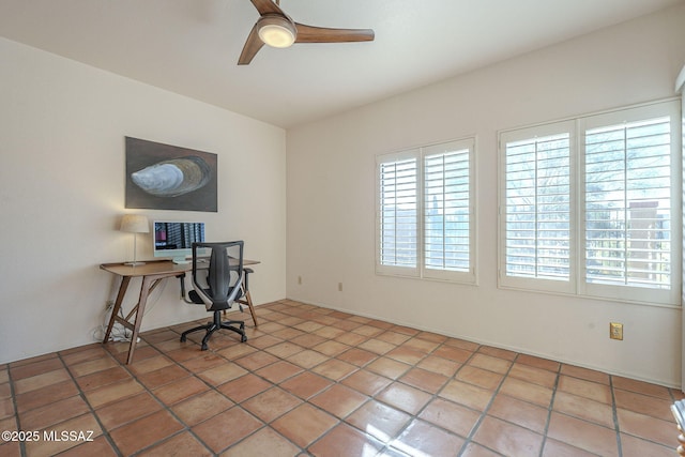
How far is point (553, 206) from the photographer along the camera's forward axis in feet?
8.34

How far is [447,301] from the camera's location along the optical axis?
3.16 m

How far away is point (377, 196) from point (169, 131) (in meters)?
2.58

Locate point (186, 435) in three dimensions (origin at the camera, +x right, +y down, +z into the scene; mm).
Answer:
(-873, 1157, 1668)

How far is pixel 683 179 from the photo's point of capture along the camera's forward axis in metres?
2.04

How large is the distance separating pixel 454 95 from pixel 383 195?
131 centimetres

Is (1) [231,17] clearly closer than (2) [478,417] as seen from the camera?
No

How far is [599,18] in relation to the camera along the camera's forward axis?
224cm

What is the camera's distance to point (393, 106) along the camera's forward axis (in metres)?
3.58

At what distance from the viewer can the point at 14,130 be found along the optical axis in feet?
8.36

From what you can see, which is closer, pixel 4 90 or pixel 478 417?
pixel 478 417

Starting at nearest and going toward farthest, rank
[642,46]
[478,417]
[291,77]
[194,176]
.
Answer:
[478,417] → [642,46] → [291,77] → [194,176]

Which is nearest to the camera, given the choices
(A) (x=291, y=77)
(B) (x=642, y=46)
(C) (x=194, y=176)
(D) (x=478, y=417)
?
(D) (x=478, y=417)

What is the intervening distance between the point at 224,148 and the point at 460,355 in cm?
372

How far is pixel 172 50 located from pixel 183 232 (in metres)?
1.81

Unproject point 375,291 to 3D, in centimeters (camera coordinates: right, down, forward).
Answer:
(41, 80, 377)

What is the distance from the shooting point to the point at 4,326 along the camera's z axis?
2508 mm

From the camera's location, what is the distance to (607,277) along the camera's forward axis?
7.66ft

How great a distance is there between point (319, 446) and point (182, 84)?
362cm

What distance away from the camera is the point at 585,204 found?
7.88 ft

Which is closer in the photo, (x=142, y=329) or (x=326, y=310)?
(x=142, y=329)

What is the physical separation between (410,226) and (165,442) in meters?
2.78

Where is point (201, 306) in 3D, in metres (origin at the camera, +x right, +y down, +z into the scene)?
(-1.80, 1.00, 3.81)
